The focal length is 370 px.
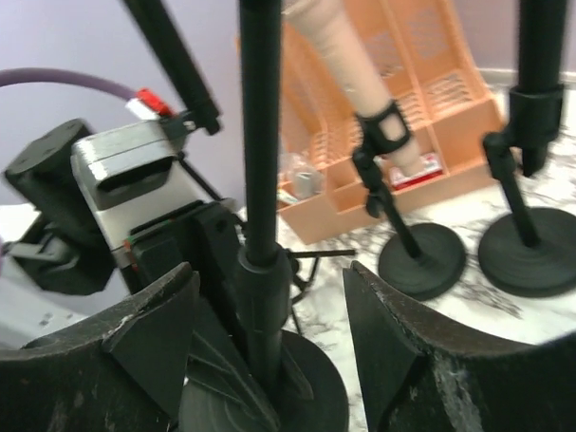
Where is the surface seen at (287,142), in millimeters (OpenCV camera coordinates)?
(-2, -135, 692)

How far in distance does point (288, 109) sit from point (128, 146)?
23.65 inches

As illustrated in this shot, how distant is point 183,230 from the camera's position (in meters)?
0.213

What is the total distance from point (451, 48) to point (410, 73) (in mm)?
80

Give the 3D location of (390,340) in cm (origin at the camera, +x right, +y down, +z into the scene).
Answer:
(2.4, 2.9, 8.5)

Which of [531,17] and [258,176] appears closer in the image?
[258,176]

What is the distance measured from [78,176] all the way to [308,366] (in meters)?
0.168

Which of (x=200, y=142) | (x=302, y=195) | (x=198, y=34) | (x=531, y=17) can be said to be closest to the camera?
(x=531, y=17)

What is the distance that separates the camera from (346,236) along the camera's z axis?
58.0 cm

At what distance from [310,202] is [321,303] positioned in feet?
0.476

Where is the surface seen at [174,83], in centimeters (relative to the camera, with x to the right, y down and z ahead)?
(-10.9, -12.7, 35.3)

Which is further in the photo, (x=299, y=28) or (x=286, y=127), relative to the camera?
(x=286, y=127)

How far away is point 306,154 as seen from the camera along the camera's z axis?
756 mm

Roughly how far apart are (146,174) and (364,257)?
1.309 feet

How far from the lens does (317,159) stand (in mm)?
760

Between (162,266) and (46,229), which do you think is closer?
(162,266)

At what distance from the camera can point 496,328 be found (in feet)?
1.233

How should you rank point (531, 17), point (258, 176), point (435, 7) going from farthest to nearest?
point (435, 7), point (531, 17), point (258, 176)

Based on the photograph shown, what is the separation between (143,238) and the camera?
199 mm

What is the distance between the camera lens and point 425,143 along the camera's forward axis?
1.729 ft

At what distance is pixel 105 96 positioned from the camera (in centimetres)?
65.9

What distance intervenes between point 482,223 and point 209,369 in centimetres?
39.3

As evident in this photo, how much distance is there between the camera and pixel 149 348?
96 mm
